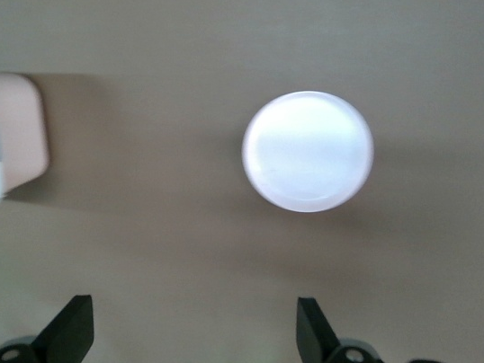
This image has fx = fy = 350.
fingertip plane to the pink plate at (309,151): 376 mm
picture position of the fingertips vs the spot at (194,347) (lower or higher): higher
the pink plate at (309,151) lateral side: right
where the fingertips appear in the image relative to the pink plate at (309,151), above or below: below
